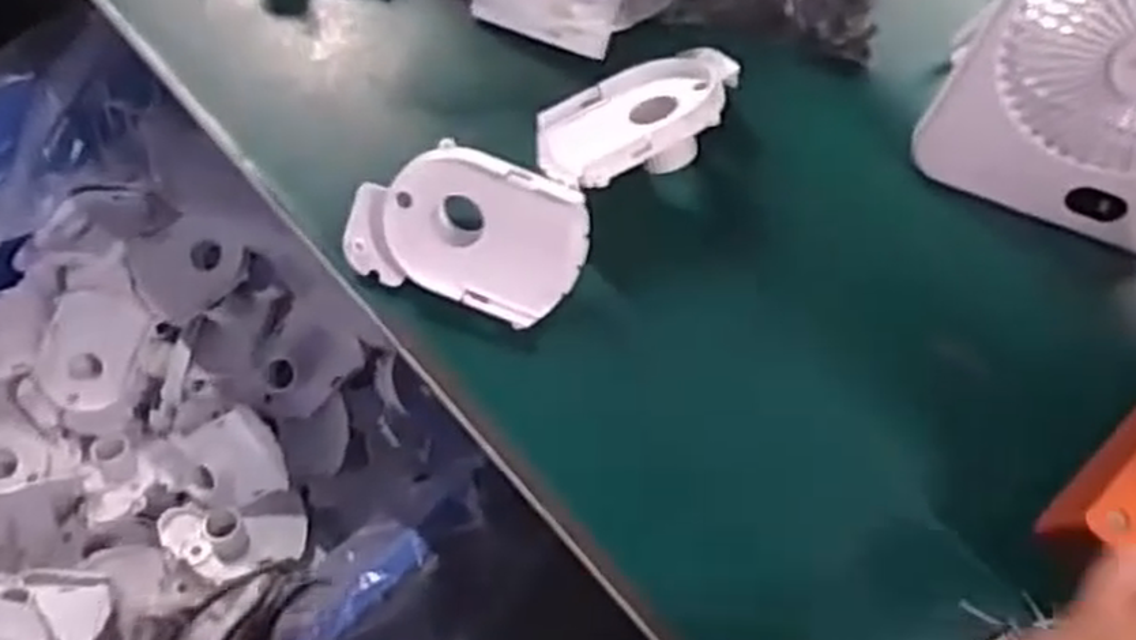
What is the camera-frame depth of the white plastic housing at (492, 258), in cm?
45.1
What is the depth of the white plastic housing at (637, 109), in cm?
47.6
